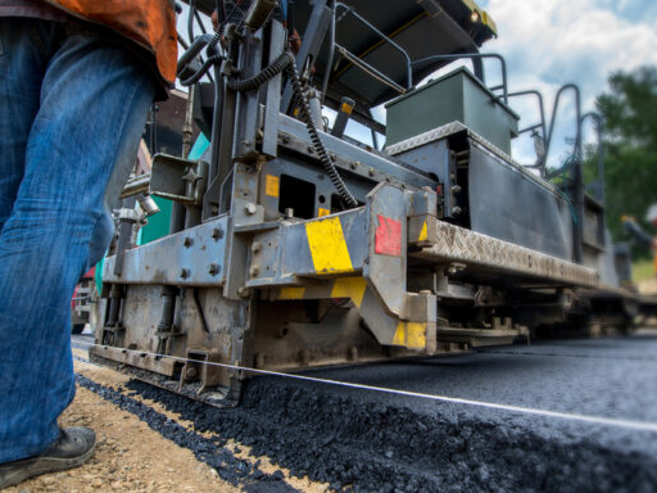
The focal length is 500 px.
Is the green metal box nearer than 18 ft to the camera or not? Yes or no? Yes.
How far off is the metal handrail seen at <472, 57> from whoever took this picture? 11.9 ft.
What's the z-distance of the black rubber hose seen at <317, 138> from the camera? 6.9 ft.
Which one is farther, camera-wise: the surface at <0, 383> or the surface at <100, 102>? The surface at <100, 102>.
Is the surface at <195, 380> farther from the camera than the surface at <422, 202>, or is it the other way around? The surface at <195, 380>.
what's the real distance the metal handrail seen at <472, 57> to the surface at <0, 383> 10.9 ft.
